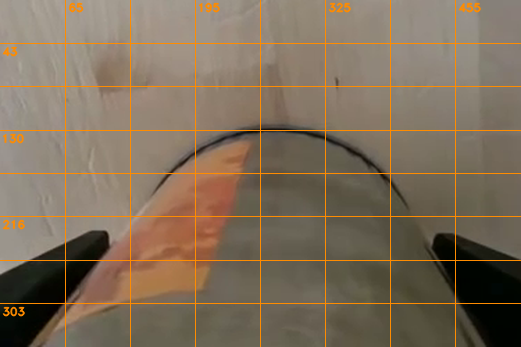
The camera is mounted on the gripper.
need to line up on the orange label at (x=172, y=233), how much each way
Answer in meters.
Left 0.021m, then up 0.020m.
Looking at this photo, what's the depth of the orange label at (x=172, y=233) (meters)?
0.075m.
